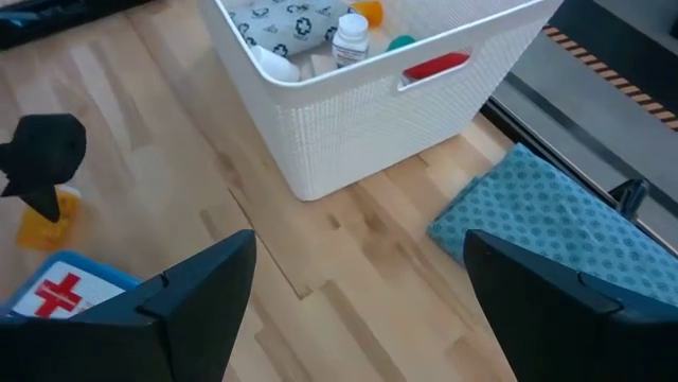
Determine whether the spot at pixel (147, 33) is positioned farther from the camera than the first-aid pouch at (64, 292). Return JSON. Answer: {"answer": true}
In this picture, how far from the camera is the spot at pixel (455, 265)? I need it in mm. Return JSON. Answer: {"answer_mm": 394}
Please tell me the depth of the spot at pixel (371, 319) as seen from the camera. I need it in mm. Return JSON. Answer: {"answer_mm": 363}
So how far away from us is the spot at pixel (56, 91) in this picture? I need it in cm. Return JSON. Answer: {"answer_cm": 48.4}
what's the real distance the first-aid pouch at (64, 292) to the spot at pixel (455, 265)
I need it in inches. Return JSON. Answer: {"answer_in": 15.5}
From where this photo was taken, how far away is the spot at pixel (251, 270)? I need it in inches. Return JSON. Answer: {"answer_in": 4.0}
